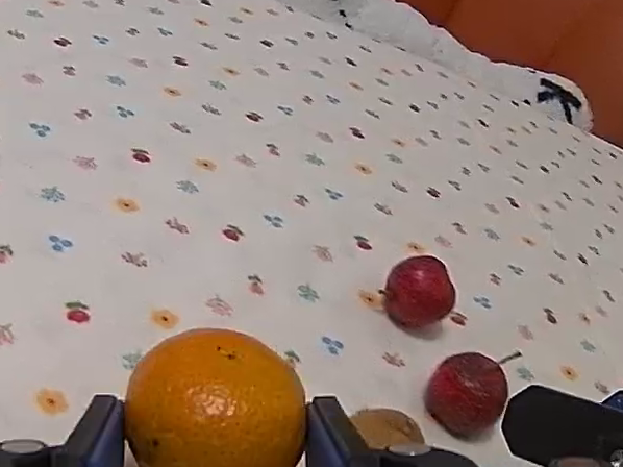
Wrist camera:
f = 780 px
Of the small red fruit seen at (421, 293) and the orange seen at (213, 407), which is a longer way from the camera?
The small red fruit
Measured side to side, is the small red fruit seen at (421, 293) larger than 6 cm? (Y/N)
N
